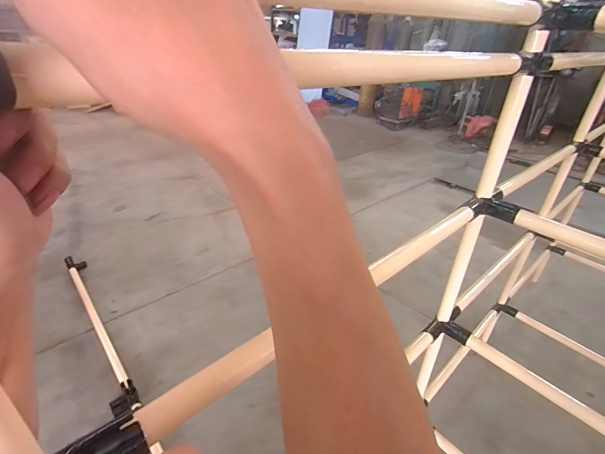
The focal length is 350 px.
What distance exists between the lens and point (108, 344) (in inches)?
52.92

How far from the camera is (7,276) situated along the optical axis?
0.17m

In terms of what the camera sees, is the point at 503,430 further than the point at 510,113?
Yes

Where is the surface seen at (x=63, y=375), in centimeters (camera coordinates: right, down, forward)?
(-83.9, 52.3, 121.7)

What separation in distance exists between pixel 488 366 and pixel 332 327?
1395mm

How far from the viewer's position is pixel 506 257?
3.287ft

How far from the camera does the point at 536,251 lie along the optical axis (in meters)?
1.58

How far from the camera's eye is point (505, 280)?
1278 millimetres

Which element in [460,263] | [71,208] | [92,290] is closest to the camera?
[460,263]

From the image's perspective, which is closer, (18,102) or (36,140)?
(18,102)

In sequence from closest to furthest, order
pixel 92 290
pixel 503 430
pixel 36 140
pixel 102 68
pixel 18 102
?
pixel 102 68 < pixel 18 102 < pixel 36 140 < pixel 503 430 < pixel 92 290

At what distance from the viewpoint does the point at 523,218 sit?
22.71 inches

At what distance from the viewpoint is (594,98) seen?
3.191 feet

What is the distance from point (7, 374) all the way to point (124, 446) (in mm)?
90

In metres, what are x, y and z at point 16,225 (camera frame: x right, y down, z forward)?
(-0.128, -0.001, 0.156)

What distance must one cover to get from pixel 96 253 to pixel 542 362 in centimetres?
207.4

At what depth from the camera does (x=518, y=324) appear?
1496 mm

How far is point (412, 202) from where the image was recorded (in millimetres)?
2441

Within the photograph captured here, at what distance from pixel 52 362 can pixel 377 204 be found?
1927mm

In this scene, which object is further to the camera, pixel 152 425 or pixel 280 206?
pixel 152 425

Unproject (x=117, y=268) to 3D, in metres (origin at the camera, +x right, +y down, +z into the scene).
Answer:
(-0.916, 0.203, 1.715)

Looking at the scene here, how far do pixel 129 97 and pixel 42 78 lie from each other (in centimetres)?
8.9

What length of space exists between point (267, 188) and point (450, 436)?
1405mm
